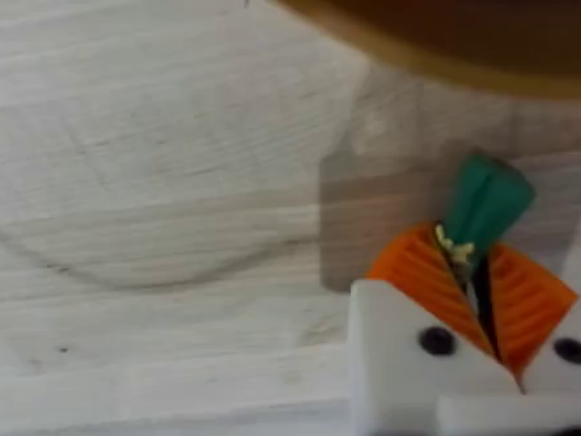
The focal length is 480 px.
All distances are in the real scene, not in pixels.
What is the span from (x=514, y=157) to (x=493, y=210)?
21 mm

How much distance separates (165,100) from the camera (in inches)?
6.60

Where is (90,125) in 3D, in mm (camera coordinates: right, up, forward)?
(-69, 32, 175)

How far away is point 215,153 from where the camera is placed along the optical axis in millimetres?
178

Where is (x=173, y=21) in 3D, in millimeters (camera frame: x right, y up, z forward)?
(-36, 60, 153)

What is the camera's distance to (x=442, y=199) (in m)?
0.182

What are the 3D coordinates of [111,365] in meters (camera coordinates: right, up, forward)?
(-0.091, -0.076, 0.252)

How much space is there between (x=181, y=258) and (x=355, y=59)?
0.361 feet

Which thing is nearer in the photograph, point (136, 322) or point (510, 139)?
point (510, 139)

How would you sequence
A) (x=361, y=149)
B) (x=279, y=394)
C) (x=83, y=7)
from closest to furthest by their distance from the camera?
1. (x=83, y=7)
2. (x=361, y=149)
3. (x=279, y=394)

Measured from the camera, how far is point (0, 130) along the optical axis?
0.179m

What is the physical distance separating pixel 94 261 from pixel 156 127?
73 mm

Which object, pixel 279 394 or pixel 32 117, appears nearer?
pixel 32 117

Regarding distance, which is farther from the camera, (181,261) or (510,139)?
(181,261)

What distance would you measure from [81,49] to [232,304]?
119mm

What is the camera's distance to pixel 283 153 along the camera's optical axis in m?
0.176

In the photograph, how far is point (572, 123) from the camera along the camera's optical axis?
161 mm

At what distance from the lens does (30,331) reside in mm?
241

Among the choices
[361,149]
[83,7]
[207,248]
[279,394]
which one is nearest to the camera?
[83,7]

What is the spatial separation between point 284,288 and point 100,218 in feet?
0.266

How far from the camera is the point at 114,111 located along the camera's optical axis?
172 mm

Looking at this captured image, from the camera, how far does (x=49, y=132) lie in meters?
0.178

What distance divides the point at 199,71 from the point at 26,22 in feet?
0.173
